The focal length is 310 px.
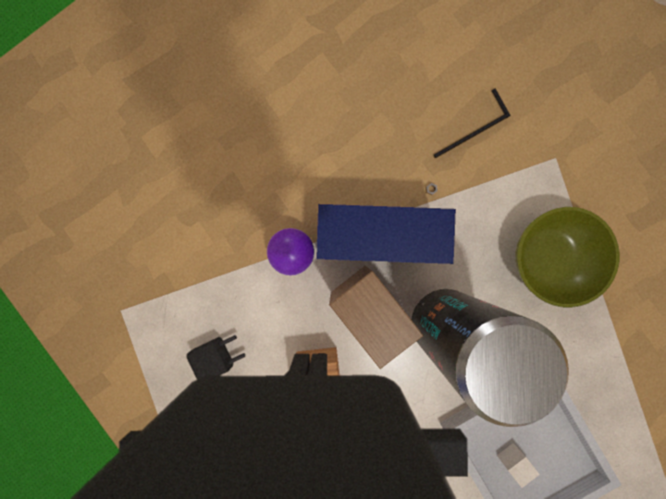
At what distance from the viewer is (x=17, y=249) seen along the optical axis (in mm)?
308

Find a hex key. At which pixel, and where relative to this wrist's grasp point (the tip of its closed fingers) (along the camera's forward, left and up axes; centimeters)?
(481, 128), offset (14.2, -15.1, 17.0)

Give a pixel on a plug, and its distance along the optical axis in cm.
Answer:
[212,358], 28.5 cm

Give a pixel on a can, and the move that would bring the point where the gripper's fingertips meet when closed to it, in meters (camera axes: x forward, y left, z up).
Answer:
(493,357), offset (0.028, -0.104, -0.006)

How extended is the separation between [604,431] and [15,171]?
0.628m

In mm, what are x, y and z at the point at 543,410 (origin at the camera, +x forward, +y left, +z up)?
(180, -122, -93)

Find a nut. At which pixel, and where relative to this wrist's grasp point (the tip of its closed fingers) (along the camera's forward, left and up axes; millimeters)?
(435, 188), offset (145, -108, 114)

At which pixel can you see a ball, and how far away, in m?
(290,251), 0.260 m

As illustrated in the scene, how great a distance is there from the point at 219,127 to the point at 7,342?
60.67 inches

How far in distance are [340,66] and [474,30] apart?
5.21 inches

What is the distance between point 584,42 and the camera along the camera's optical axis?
296 mm

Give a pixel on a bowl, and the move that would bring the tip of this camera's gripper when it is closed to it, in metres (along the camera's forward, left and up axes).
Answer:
(567,257), offset (0.143, -0.233, 0.048)

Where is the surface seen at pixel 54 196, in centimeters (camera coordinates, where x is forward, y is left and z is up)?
(30.6, 27.4, 5.2)

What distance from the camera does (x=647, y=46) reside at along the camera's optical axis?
0.969ft

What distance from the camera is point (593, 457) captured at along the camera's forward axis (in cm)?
29.2

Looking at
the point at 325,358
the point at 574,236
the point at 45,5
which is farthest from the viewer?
the point at 45,5

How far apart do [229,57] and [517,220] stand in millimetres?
319

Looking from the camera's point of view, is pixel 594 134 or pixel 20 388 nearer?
pixel 594 134

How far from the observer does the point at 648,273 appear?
11.76 inches

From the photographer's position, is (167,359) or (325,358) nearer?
(325,358)

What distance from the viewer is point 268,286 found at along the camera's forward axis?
0.304 metres

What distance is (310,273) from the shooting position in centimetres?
30.3

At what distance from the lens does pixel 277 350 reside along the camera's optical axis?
30.5cm
